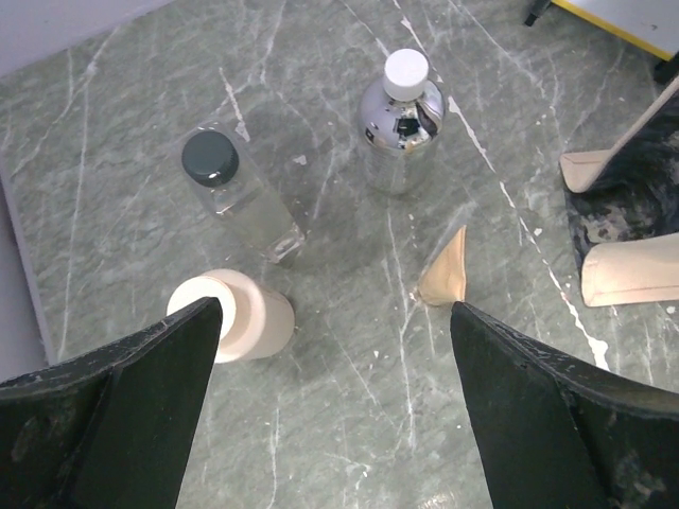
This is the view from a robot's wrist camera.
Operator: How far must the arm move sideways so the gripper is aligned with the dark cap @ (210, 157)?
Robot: left by 86 millimetres
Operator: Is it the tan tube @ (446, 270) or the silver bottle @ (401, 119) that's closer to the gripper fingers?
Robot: the tan tube
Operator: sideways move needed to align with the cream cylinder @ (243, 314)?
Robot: left by 68 millimetres
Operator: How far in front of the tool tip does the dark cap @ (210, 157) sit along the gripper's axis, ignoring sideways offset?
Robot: 139 millimetres
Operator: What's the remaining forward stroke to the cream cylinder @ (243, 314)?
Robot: 72 millimetres
